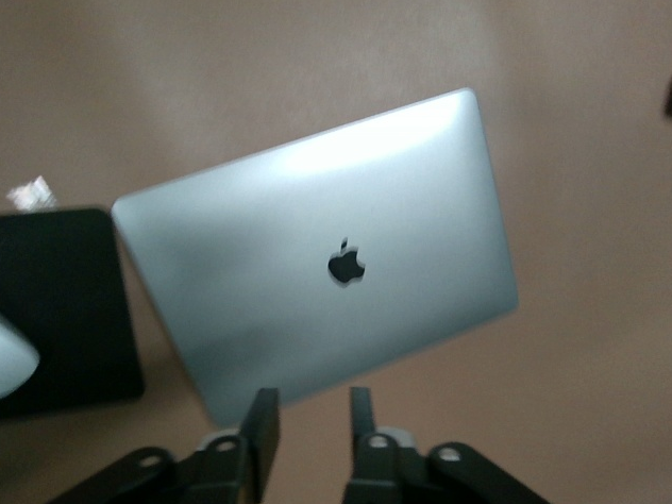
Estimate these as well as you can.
**Question:** How far away does the laptop @ (317, 256) sit from the point where this was shot? In centimetres, please. Use a full sentence.
**Answer:** The depth of the laptop @ (317, 256) is 34 centimeters.

**Question:** Estimate the camera's range to the mat @ (61, 304). In centimetres, please. Use a full sentence.
**Answer:** The camera sees the mat @ (61, 304) at a depth of 31 centimeters.

**Question:** Which is nearer in depth, the spot at pixel (437, 376) or the spot at pixel (484, 38)? Use a full sentence.
**Answer:** Of the spot at pixel (437, 376) and the spot at pixel (484, 38), the shallower in depth is the spot at pixel (484, 38).

**Question:** I want to know how far the mat @ (61, 304) is from the laptop @ (317, 256). In centimetres, please. Use a full sentence.
**Answer:** As the crow flies, the mat @ (61, 304) to the laptop @ (317, 256) is 20 centimeters.

**Question:** How far is the spot at pixel (462, 100) from me, looking through this camera? In centimetres, please. Use a full sentence.
**Answer:** The distance from the camera to the spot at pixel (462, 100) is 35 centimeters.

**Question:** distance from camera to the spot at pixel (457, 69)? In centimetres, please. Use a full sentence.
**Answer:** Looking through the camera, the spot at pixel (457, 69) is about 34 centimeters away.

